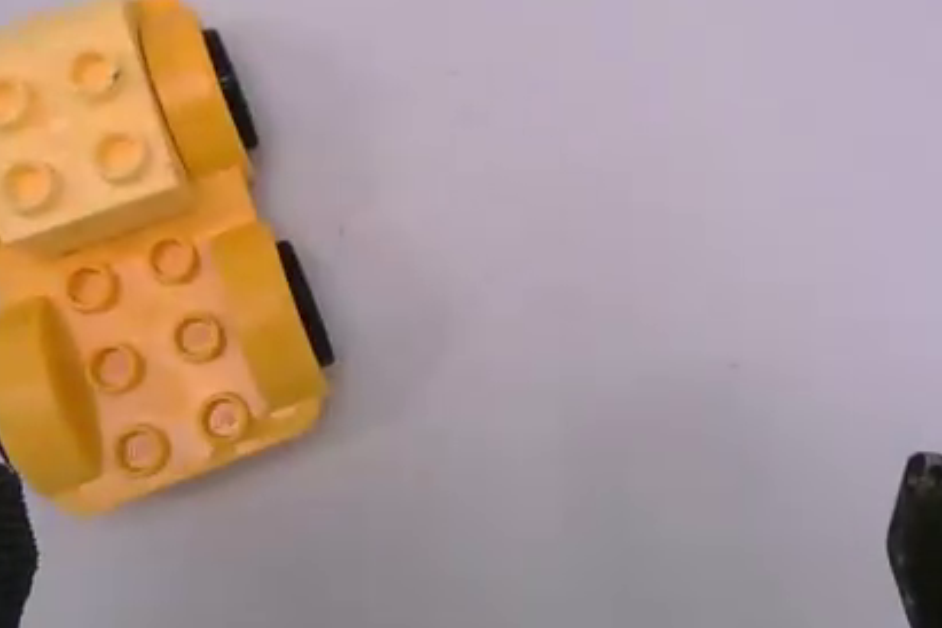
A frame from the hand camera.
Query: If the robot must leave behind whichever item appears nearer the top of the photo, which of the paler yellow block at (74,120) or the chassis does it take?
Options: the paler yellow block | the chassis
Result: the chassis
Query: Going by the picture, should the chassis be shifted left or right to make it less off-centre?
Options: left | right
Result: right
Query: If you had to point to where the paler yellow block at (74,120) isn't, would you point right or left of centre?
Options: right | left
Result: right
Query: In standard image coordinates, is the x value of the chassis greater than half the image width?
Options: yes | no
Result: no
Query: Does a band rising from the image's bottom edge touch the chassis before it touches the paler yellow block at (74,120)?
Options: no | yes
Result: yes
